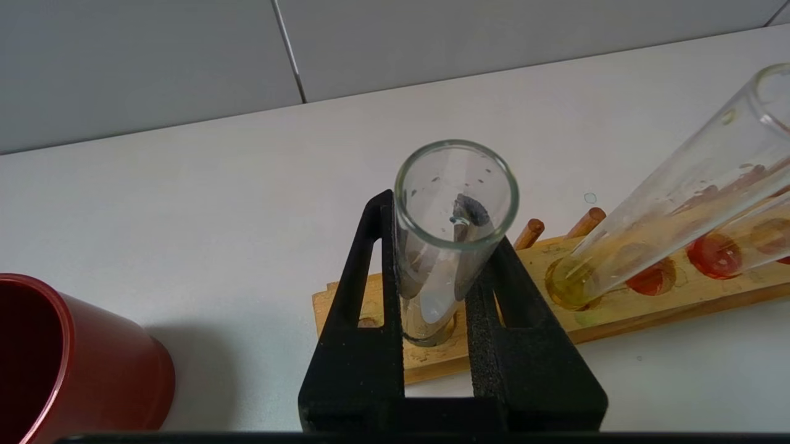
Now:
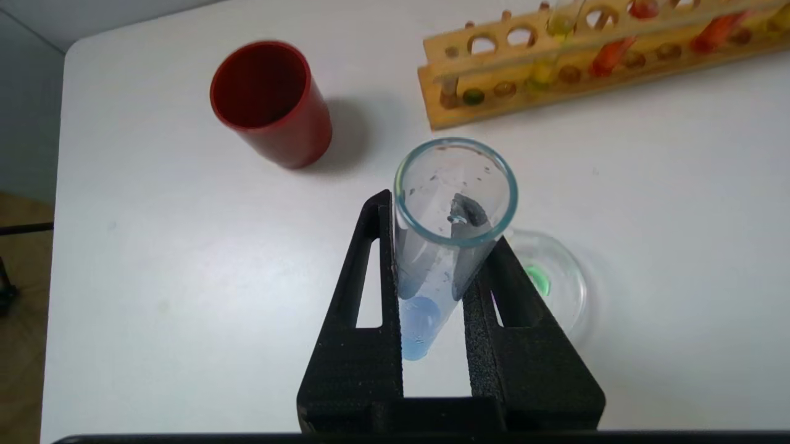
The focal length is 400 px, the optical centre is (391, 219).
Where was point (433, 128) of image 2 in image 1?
hidden
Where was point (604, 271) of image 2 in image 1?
out of view
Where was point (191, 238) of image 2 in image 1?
out of view
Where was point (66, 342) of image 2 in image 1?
out of view
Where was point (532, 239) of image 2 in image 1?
out of view
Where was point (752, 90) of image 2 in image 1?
out of view
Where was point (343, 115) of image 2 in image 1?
[203, 353]
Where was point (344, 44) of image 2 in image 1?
[224, 226]
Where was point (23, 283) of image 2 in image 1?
out of view
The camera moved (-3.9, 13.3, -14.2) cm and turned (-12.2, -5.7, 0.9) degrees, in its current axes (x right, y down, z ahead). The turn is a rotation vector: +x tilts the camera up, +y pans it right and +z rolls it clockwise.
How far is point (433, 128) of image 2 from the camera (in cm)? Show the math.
Match in image 1: hidden, so can't triangulate
Estimated depth ≈ 37.4 cm
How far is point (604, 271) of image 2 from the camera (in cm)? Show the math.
Match in image 1: out of view, so can't triangulate
Estimated depth ≈ 32.6 cm
